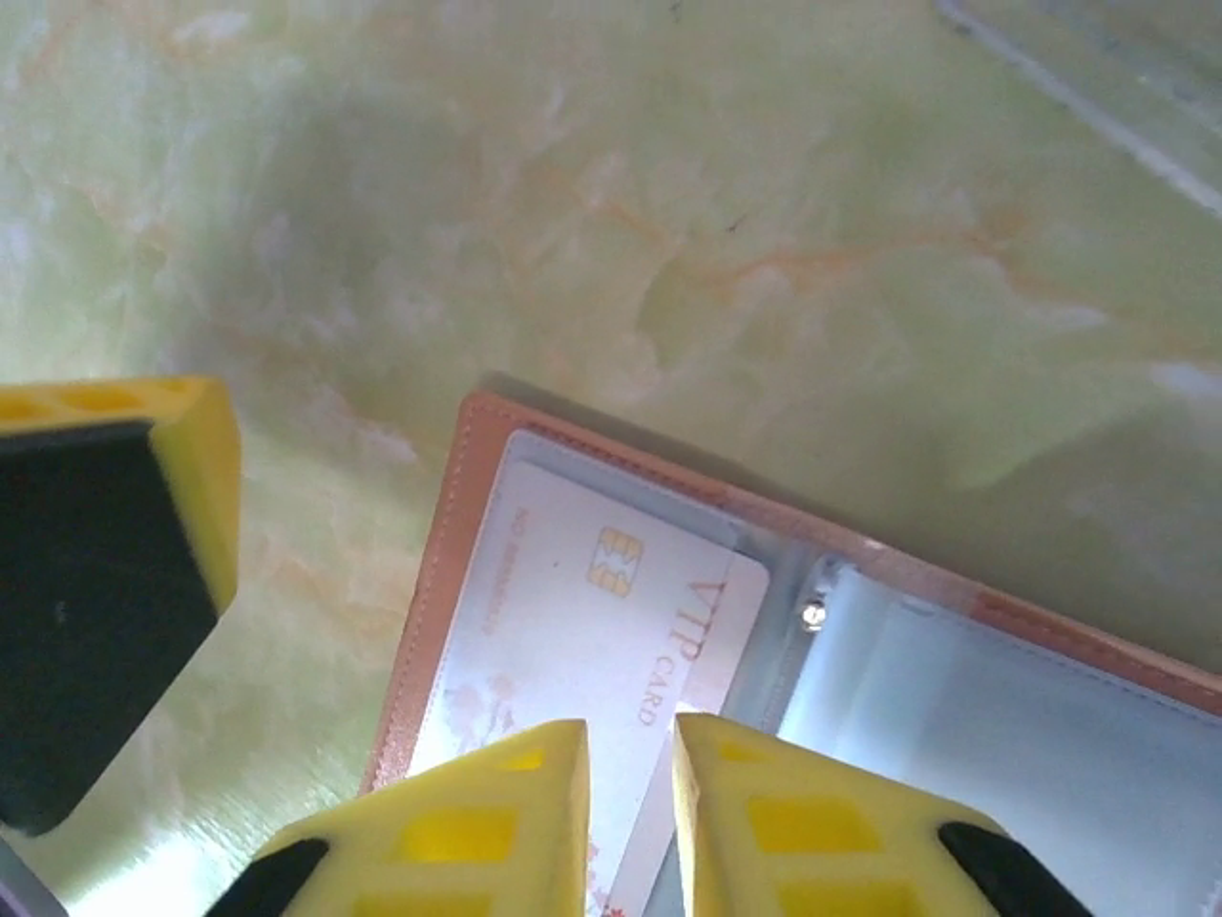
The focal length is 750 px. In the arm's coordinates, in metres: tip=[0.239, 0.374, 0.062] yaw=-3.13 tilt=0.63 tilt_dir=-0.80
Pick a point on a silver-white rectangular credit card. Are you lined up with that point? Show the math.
Silver-white rectangular credit card: at (592, 593)
Where the gripper would land if lowered straight down: (744, 661)
Offset right in the image ~ -0.031 m
Offset up in the image ~ 0.010 m
Image right, in the arm's axes = (cos(yaw), sin(yaw)) = (cos(-3.13), sin(-3.13)) = (-1.000, -0.012)
Image up, in the arm's axes = (-sin(yaw), cos(yaw)) = (0.012, -1.000)
Move = offset right * image right + offset up * image up = -0.031 * (-1.000, -0.012) + 0.010 * (0.012, -1.000) = (0.031, -0.010) m
New position = tip + move = (0.239, 0.374) + (0.031, -0.010) = (0.270, 0.364) m
Length of the move = sqrt(0.031**2 + (-0.010)**2) = 0.033 m
Lined up (within 0.02 m)? 0.033 >= 0.02, so no
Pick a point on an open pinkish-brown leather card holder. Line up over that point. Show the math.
Open pinkish-brown leather card holder: at (443, 574)
Where the gripper would land if lowered straight down: (744, 661)
Offset right in the image ~ -0.069 m
Offset up in the image ~ 0.013 m
Image right, in the arm's axes = (cos(yaw), sin(yaw)) = (cos(-3.13), sin(-3.13)) = (-1.000, -0.012)
Image up, in the arm's axes = (-sin(yaw), cos(yaw)) = (0.012, -1.000)
Move = offset right * image right + offset up * image up = -0.069 * (-1.000, -0.012) + 0.013 * (0.012, -1.000) = (0.069, -0.012) m
New position = tip + move = (0.239, 0.374) + (0.069, -0.012) = (0.308, 0.362) m
Length of the move = sqrt(0.069**2 + (-0.012)**2) = 0.070 m
Lined up before moving (within 0.02 m)? 0.070 >= 0.02, so no
